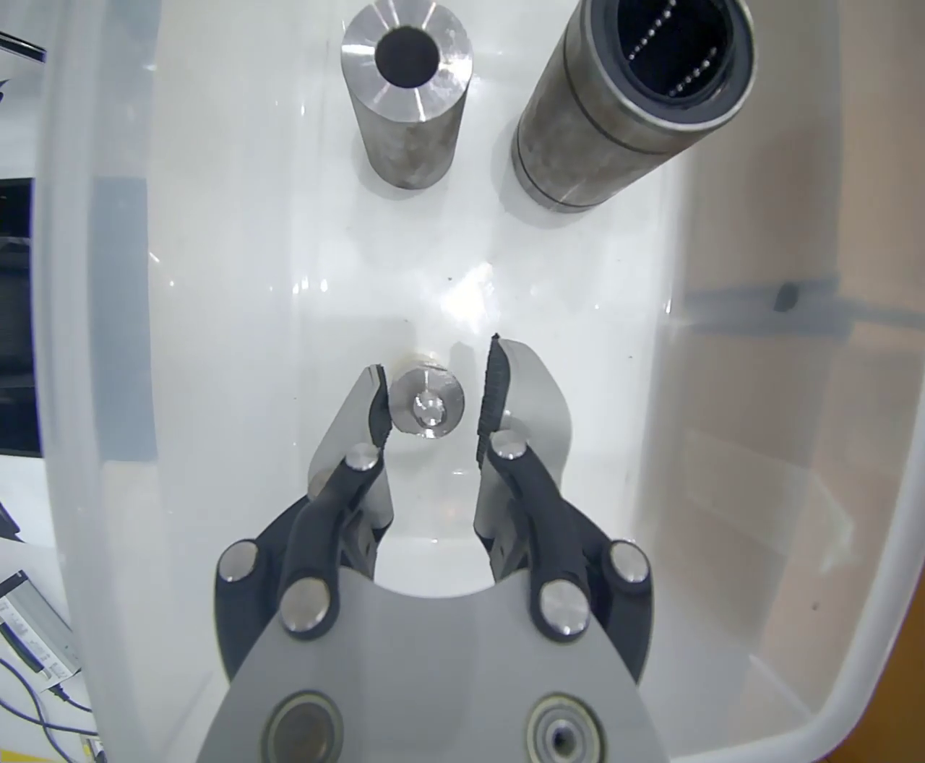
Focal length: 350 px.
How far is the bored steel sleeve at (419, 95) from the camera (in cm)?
9.9
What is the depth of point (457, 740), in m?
0.043
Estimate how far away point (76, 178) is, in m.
0.137
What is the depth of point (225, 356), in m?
0.150
